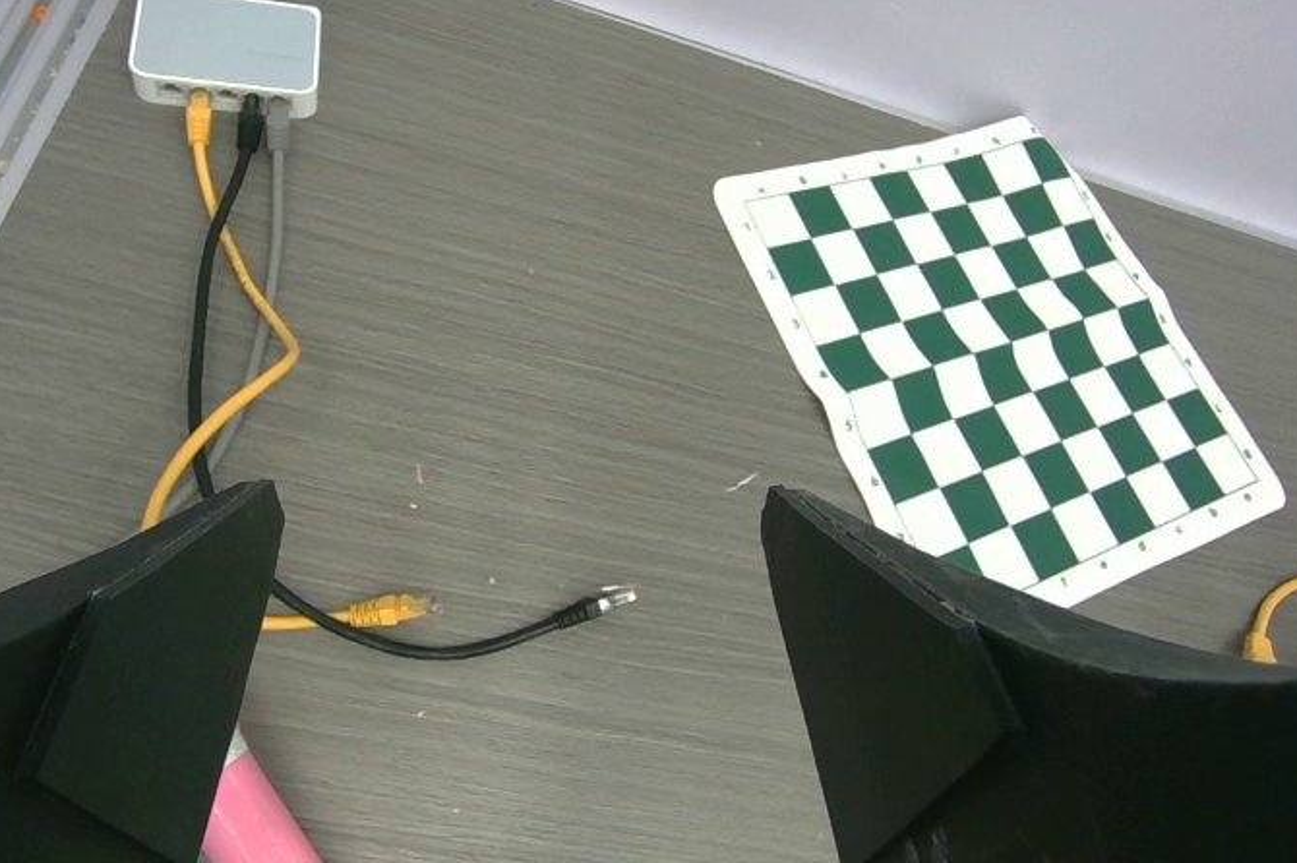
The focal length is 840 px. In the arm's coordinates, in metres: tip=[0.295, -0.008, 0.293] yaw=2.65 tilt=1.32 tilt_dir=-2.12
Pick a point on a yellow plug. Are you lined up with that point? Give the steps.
Yellow plug: at (196, 113)
Where the gripper would land if lowered vertically: (382, 682)
Error right in the picture ≈ -0.131 m
Error up in the picture ≈ 0.302 m
Picture right, in the arm's axes = (cos(yaw), sin(yaw)) = (cos(2.65), sin(2.65)) = (-0.882, 0.472)
Picture up, in the arm's axes = (-sin(yaw), cos(yaw)) = (-0.472, -0.882)
Move = error right · picture right + error up · picture up = -0.131 · (-0.882, 0.472) + 0.302 · (-0.472, -0.882) = (-0.027, -0.328) m
Goal = tip + move = (0.295, -0.008) + (-0.027, -0.328) = (0.268, -0.336) m
Distance to move = √((-0.027)² + (-0.328)²) = 0.329 m
Lined up (within 0.02 m)? 0.329 ≥ 0.02, so no
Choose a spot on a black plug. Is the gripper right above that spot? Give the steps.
Black plug: at (248, 119)
Where the gripper would land if lowered vertically: (382, 682)
Error right in the picture ≈ -0.103 m
Error up in the picture ≈ 0.307 m
Picture right, in the arm's axes = (cos(yaw), sin(yaw)) = (cos(2.65), sin(2.65)) = (-0.882, 0.472)
Picture up, in the arm's axes = (-sin(yaw), cos(yaw)) = (-0.472, -0.882)
Move = error right · picture right + error up · picture up = -0.103 · (-0.882, 0.472) + 0.307 · (-0.472, -0.882) = (-0.054, -0.319) m
Goal = tip + move = (0.295, -0.008) + (-0.054, -0.319) = (0.241, -0.327) m
Distance to move = √((-0.054)² + (-0.319)²) = 0.324 m
Lined up (within 0.02 m)? 0.324 ≥ 0.02, so no
